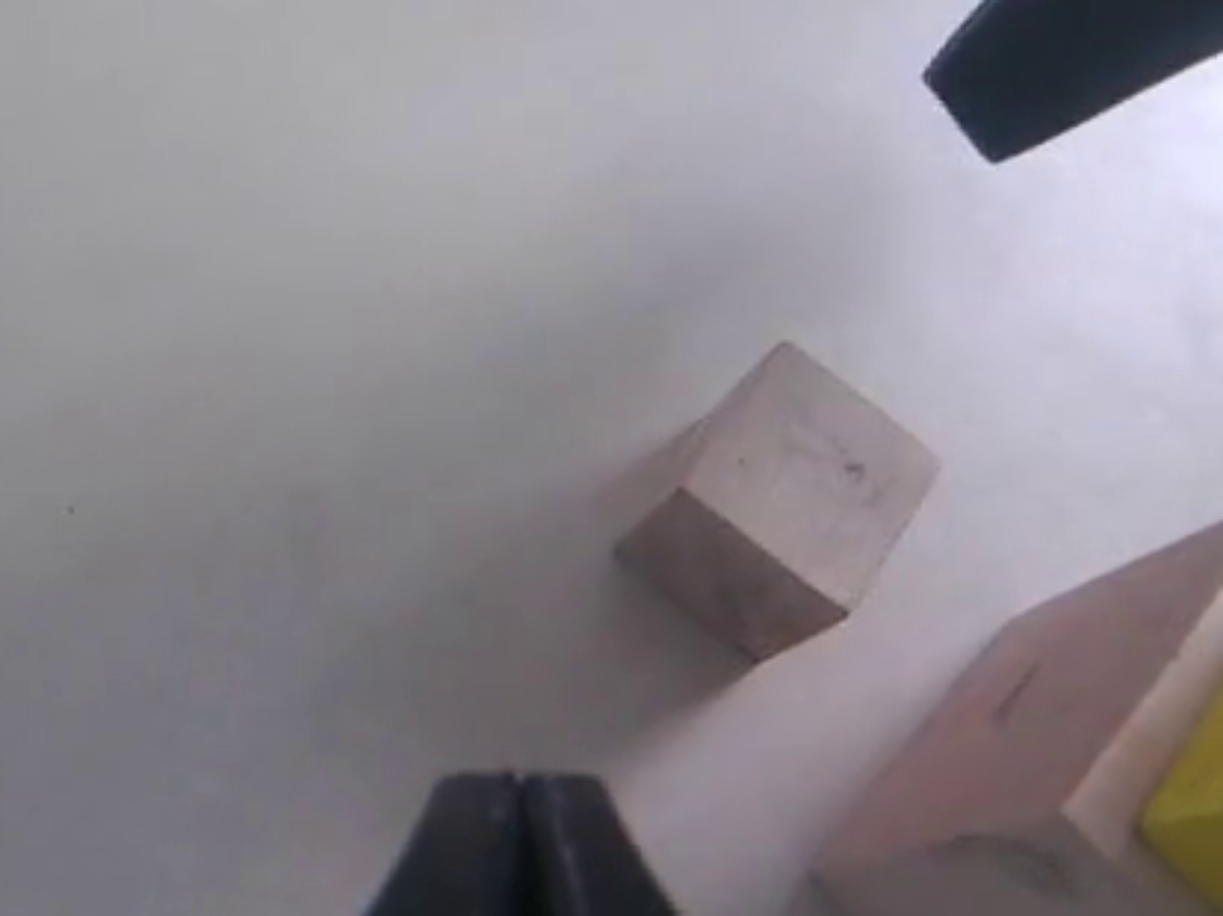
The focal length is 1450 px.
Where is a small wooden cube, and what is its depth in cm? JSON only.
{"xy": [778, 536], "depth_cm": 26.1}
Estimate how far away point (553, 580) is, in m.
0.29
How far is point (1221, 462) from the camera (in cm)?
34.6
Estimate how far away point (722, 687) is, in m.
0.29
